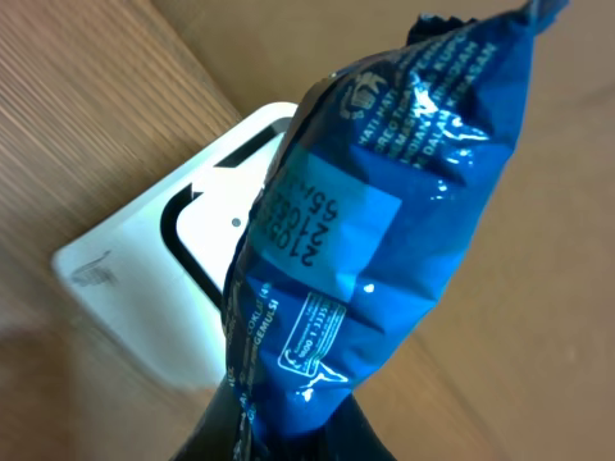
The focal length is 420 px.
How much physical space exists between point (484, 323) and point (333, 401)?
0.990ft

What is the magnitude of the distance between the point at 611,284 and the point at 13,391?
1.052 feet

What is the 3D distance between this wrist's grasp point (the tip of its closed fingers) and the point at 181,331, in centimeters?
9.7

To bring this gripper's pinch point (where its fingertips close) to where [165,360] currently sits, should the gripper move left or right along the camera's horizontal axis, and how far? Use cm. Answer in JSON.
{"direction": "left", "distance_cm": 6.7}

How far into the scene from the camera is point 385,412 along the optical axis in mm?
326

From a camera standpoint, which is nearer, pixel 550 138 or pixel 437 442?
pixel 550 138

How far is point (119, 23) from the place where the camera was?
0.234 metres

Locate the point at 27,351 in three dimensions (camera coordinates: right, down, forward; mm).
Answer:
(-122, 53, 173)

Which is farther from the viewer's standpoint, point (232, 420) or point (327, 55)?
point (327, 55)

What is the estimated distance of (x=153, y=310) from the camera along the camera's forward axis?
0.586 ft

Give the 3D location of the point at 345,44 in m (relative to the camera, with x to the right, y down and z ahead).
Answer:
(0.020, -0.102, 0.227)

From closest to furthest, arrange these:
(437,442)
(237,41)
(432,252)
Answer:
(432,252), (237,41), (437,442)

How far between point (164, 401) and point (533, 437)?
37.9cm

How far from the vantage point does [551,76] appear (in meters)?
0.193

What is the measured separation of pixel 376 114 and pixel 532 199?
0.705 feet

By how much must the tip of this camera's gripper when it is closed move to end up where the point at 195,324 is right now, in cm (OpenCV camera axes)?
(-4.1, 0.5, 7.5)

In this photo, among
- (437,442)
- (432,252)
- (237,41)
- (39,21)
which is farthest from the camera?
(437,442)

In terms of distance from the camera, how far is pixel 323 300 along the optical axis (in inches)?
2.53

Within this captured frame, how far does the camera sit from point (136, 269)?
16.3cm

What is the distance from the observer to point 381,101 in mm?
61

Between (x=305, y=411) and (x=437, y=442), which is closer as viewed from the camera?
(x=305, y=411)

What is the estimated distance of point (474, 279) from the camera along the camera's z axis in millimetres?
307

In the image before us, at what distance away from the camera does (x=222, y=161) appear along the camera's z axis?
0.567 feet

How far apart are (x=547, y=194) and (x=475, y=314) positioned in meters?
0.129

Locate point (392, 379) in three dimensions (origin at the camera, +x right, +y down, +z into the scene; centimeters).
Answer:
(6.8, 12.0, 34.0)

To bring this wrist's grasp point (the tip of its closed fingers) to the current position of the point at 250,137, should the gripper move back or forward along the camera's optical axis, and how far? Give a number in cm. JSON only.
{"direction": "forward", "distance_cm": 8.2}

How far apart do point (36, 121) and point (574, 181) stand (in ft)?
0.897
